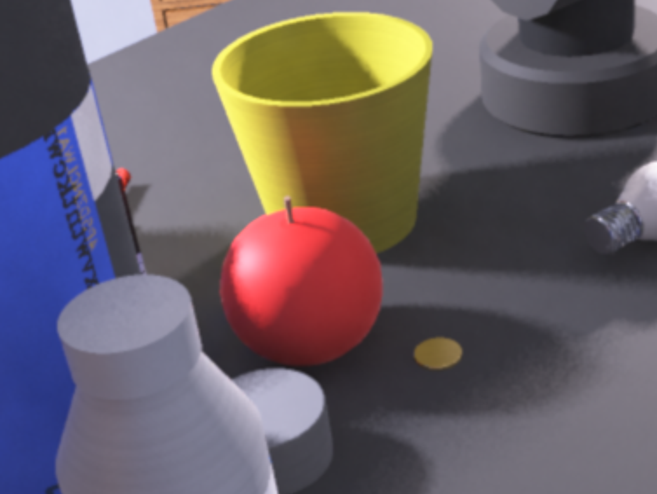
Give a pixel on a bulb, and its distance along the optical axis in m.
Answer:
(649, 208), 0.482 m

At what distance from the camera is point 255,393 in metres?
0.416

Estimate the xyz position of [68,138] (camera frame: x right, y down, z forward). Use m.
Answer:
(-0.064, -0.026, 0.304)

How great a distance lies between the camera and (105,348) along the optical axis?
0.871 feet

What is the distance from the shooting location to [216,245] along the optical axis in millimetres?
545

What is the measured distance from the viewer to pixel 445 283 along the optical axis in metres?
0.497

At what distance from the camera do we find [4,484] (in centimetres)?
32.9

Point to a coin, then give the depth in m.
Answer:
(438,355), 0.454 m

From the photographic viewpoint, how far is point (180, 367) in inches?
10.75

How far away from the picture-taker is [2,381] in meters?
0.313

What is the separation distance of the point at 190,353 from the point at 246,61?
27.6 cm

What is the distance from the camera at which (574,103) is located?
22.56 inches

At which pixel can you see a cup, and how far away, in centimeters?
(340, 137), 47.8 centimeters

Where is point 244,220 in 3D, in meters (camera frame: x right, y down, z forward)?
(-0.038, -0.012, 0.560)
